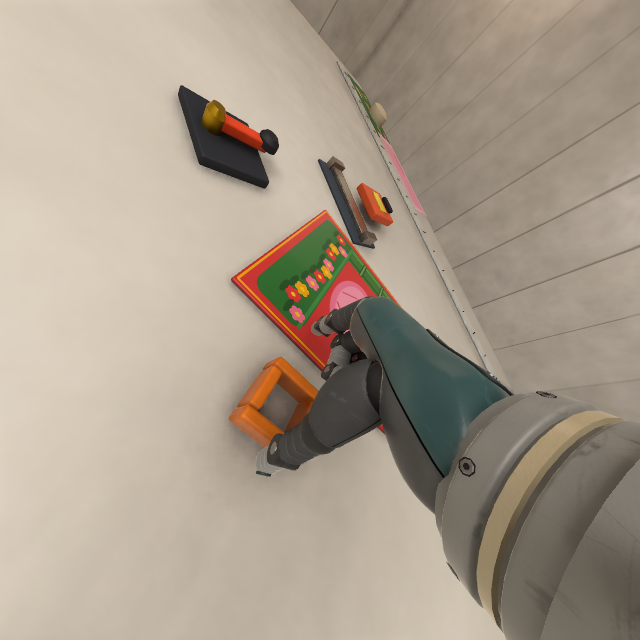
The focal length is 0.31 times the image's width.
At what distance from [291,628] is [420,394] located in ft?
0.682

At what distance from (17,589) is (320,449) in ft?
0.457

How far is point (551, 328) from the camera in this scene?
1.306 m

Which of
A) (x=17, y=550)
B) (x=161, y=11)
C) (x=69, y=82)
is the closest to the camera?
(x=17, y=550)

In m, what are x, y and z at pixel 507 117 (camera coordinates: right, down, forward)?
(1.093, -1.181, 1.337)

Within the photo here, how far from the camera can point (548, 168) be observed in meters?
1.249

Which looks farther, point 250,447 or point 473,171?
point 473,171

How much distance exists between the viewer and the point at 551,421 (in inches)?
2.11

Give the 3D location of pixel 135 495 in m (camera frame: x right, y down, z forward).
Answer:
(-0.105, 0.100, 0.130)

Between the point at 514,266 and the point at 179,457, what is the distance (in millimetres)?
1816

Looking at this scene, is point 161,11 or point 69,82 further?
point 161,11

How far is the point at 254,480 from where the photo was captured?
173 mm

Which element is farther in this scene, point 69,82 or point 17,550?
point 69,82

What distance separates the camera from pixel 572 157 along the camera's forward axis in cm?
118.9

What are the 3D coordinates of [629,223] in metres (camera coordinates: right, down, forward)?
(1.474, -0.460, 1.092)

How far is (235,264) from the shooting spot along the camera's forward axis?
23.7 centimetres

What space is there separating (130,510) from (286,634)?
134 mm

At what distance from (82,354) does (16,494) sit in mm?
68

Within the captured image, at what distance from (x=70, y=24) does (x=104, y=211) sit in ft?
0.683

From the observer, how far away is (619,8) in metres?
1.050

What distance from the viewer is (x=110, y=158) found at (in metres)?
0.192

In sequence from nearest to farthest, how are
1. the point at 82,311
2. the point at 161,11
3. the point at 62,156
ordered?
1. the point at 82,311
2. the point at 62,156
3. the point at 161,11

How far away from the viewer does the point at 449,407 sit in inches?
2.65
